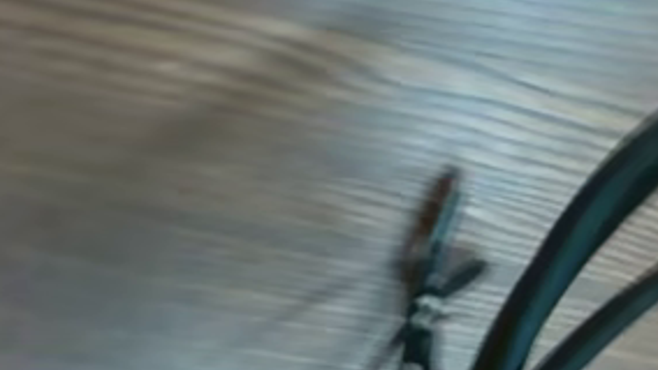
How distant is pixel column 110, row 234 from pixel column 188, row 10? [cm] about 8.3 cm
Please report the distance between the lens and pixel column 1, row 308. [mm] about 288 mm
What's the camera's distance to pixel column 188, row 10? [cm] about 26.4 cm
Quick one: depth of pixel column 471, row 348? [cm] about 29.2 cm
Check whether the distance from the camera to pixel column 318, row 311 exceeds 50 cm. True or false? false
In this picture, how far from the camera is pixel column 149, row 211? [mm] about 280 mm
